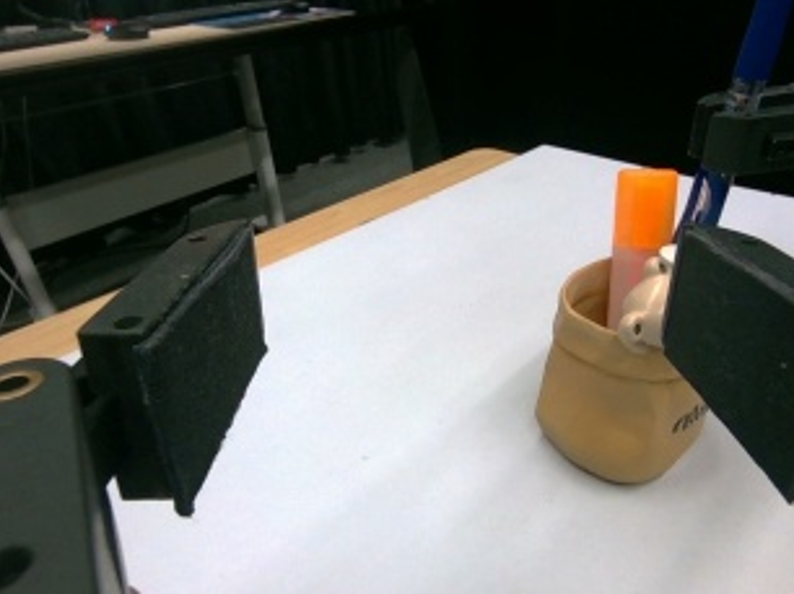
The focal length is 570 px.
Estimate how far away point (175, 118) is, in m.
2.00
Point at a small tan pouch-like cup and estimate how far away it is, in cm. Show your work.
Position in the image: (618, 405)
Opposite edges: (556, 316), (661, 473)
Apparent span = sqrt((661 - 556)**2 + (473 - 316)**2) = 189 px
Real span ~ 8.4 cm
Distance = focal length * real span / apparent span = 570 * 8.4 / 189 = 25.3 cm
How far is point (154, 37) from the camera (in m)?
1.21
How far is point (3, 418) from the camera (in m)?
0.06
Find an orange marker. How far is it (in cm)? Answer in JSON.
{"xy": [647, 195], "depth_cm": 25.4}
